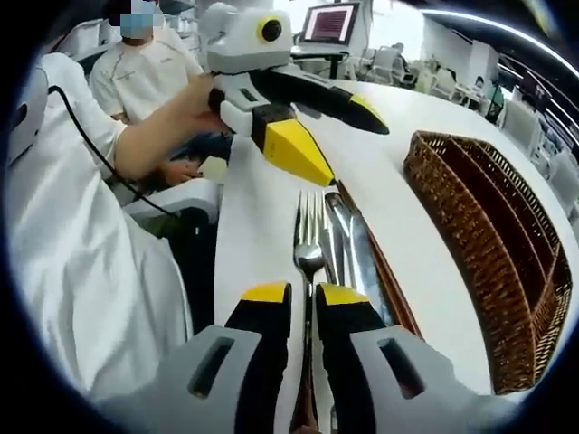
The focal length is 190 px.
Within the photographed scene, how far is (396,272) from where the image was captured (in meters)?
0.13

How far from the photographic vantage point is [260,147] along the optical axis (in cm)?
12.1

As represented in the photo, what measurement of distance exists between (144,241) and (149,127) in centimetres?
16.0

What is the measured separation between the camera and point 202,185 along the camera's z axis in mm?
333

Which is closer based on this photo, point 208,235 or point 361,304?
point 361,304

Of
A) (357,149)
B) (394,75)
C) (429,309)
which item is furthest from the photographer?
(394,75)

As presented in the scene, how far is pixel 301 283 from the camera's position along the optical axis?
129 mm

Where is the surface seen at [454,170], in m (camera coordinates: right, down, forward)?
(0.221, -0.049, 0.205)

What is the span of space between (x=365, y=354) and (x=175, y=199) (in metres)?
0.38

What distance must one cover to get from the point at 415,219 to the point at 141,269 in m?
0.32

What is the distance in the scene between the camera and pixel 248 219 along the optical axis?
0.17 metres

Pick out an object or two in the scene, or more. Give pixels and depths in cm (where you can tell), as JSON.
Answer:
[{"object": "knife", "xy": [366, 262], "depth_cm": 13.9}, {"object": "monitor", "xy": [330, 23]}, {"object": "fork", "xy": [308, 244], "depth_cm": 15.0}, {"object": "wicker tray", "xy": [488, 244]}]

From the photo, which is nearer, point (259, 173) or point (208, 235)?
point (259, 173)

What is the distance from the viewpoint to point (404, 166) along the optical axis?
0.721ft

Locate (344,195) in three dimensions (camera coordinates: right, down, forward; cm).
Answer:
(4.4, -0.9, 18.8)

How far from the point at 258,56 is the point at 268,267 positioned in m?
0.18

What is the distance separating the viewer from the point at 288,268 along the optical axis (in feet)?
0.45

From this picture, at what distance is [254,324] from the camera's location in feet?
0.23
